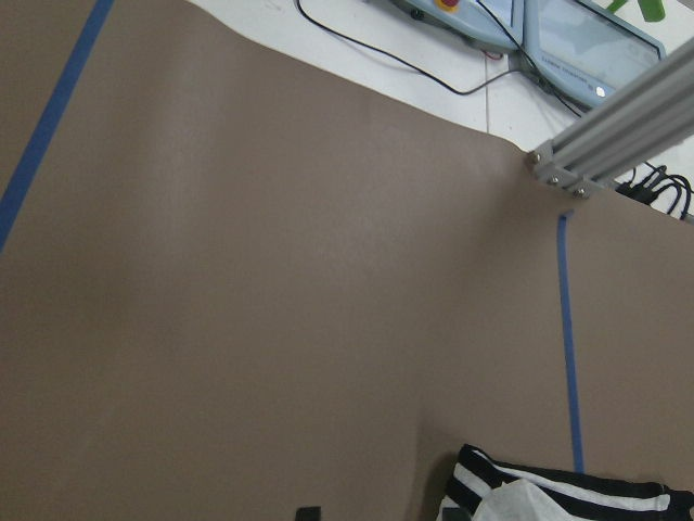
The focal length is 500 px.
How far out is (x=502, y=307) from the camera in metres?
0.376

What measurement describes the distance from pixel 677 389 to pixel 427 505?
10.18 inches

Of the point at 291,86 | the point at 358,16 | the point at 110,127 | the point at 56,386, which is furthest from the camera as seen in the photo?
the point at 358,16

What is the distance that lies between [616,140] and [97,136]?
1.233 feet

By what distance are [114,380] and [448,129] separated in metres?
0.323

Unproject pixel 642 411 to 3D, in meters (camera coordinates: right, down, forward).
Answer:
(0.228, 0.115, 0.389)

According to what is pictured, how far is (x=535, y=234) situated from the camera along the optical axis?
1.381ft

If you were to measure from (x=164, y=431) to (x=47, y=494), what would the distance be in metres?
0.056

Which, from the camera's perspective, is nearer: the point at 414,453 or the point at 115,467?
the point at 115,467

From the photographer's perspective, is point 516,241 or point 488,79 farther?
point 488,79

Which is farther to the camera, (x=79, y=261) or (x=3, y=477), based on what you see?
(x=79, y=261)

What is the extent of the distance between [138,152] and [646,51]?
2.486ft

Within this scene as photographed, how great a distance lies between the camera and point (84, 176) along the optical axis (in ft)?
0.975

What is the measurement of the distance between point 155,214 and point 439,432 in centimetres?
22.0

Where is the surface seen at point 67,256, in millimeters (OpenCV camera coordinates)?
(-153, -4, 275)

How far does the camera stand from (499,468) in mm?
313

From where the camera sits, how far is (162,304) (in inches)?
11.18

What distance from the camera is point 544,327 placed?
384mm

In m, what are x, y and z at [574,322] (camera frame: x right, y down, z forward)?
(0.179, 0.047, 0.398)

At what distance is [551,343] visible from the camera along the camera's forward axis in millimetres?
380

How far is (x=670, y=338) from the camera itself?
43.5 centimetres

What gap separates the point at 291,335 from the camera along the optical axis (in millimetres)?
305

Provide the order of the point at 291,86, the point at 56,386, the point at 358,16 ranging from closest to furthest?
the point at 56,386
the point at 291,86
the point at 358,16
